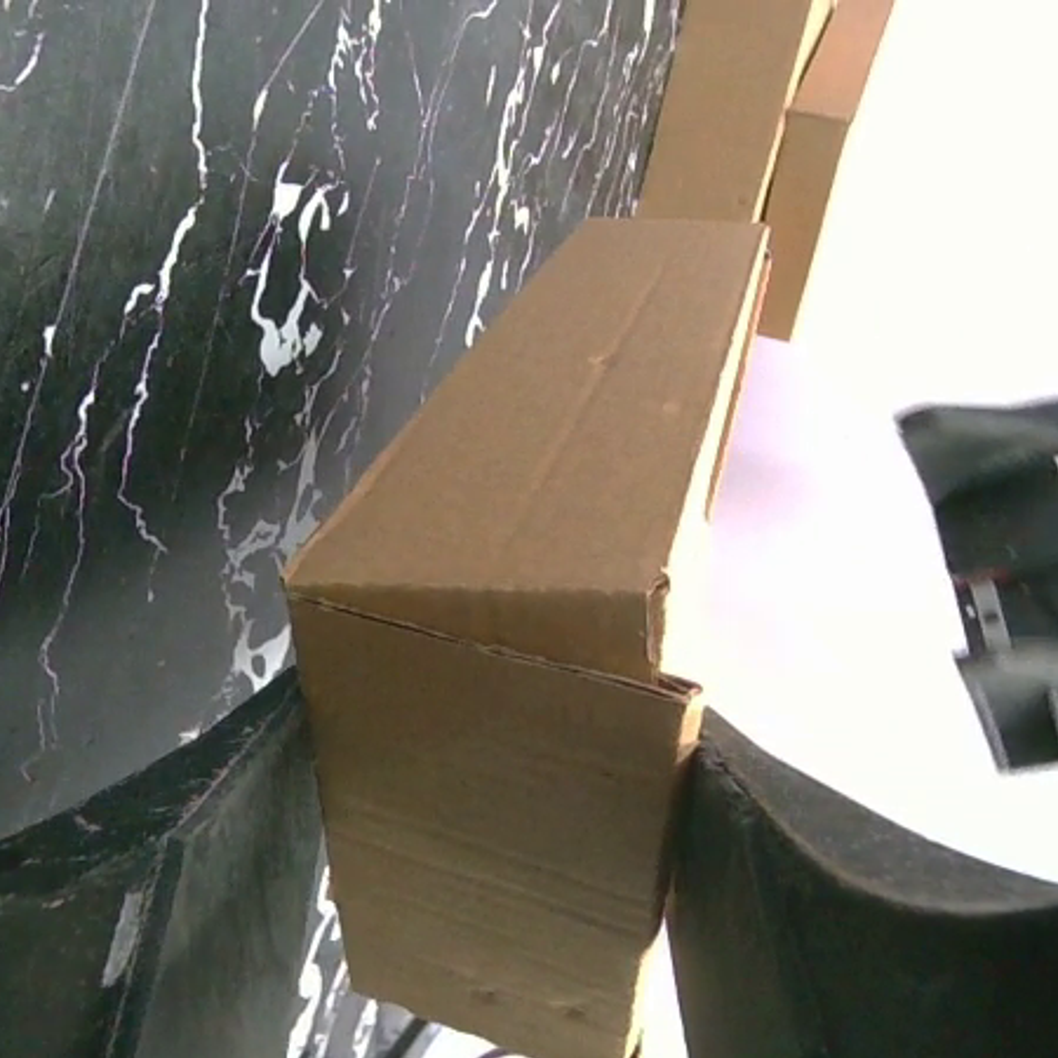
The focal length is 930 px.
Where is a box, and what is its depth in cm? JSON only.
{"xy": [490, 598], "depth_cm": 10.7}
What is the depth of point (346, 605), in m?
0.112
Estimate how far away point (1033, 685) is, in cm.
31.0
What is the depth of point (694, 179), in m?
0.468
